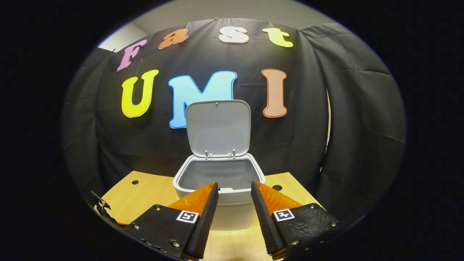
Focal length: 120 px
1. What's the distance from my viewpoint to the lid at pixel x=218, y=119, in centimeters? Digits only.
32.5
2. What's the distance from my viewpoint to the grey desktop bin at pixel x=219, y=163, in centimeters? Digits only.
36.9
3. Does the width of the lid at pixel x=218, y=119 exceed 8 centimeters? (Y/N)
Y
